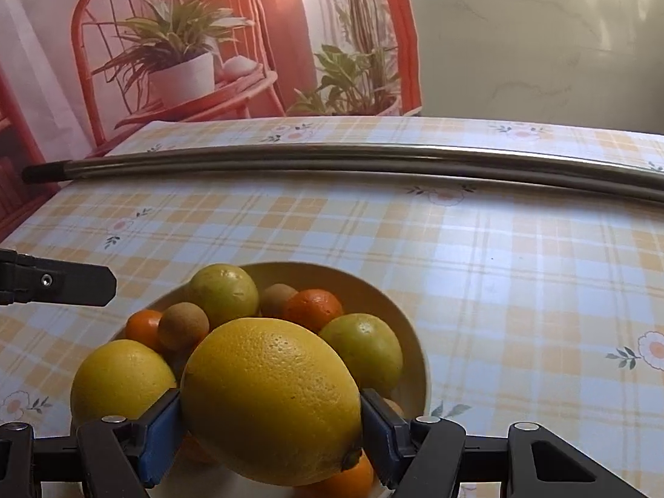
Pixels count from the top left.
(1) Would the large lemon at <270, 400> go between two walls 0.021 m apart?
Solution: no
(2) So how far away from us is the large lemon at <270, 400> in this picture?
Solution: 10.9 cm or so.
